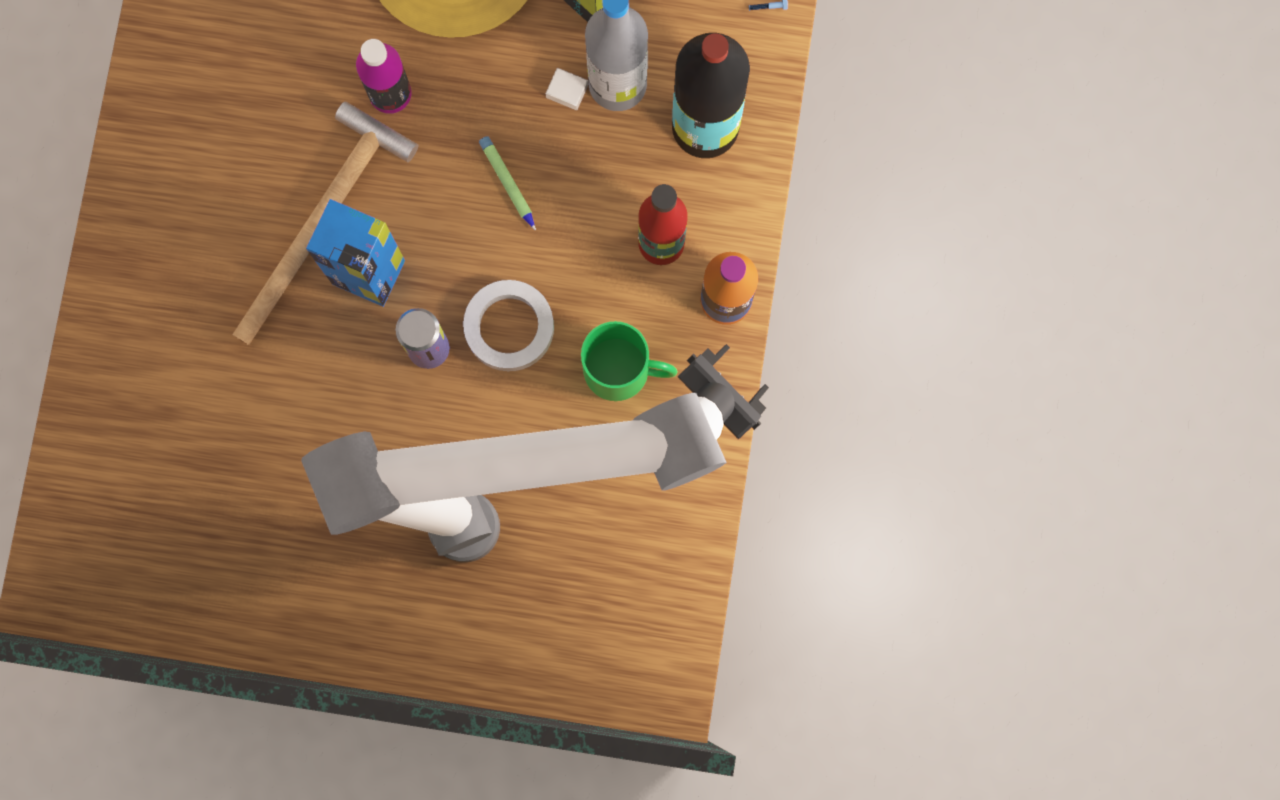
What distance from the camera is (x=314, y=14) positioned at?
8.335 feet

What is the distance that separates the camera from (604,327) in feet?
7.82

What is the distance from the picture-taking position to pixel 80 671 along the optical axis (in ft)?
6.28

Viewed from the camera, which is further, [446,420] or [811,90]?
[811,90]

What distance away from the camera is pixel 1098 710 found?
10.114ft

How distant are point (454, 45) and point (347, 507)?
3.220ft

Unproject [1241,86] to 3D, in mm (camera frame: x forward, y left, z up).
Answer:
(3241, -1006, 524)

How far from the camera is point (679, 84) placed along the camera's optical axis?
7.504ft

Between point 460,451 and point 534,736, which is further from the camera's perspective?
point 534,736

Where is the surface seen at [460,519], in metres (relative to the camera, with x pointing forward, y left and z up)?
(2.194, 0.203, -0.135)

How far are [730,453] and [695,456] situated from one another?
24.78 inches

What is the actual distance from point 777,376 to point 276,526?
1.01 metres

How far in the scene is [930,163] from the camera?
10.562ft

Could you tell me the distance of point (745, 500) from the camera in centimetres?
313.3

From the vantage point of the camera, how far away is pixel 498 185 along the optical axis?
2506mm

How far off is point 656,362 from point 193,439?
0.60m

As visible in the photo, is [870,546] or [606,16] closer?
[606,16]
